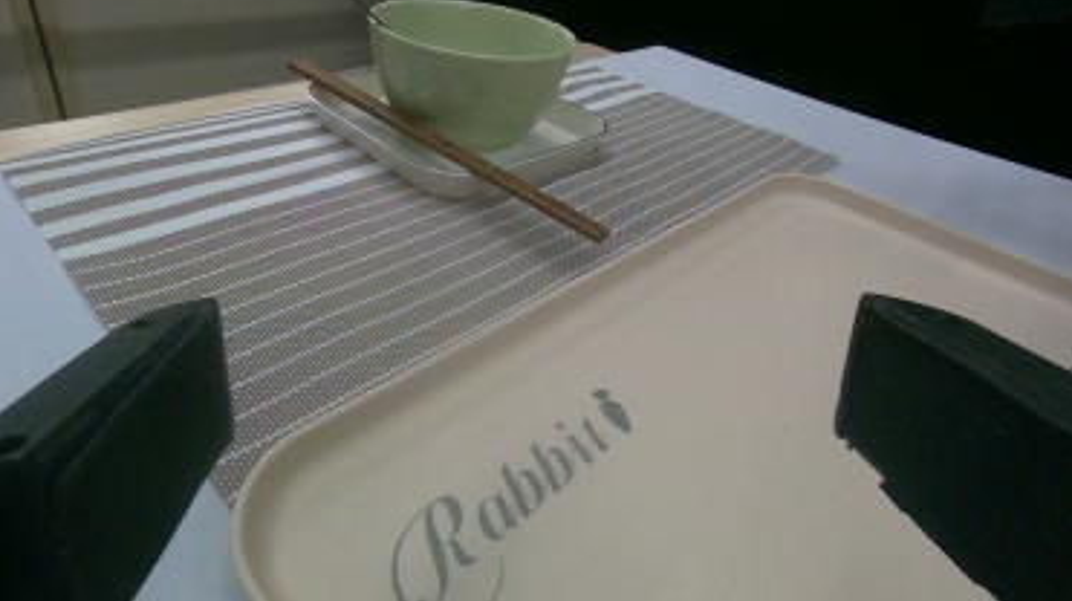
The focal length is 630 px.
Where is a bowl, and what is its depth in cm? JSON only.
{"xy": [472, 56], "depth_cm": 31.2}
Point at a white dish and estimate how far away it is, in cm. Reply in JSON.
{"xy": [553, 151], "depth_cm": 35.6}
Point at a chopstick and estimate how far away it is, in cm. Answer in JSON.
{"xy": [307, 67], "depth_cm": 39.7}
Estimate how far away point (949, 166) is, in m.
0.458
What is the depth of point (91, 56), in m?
1.320
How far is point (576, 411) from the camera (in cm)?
21.2
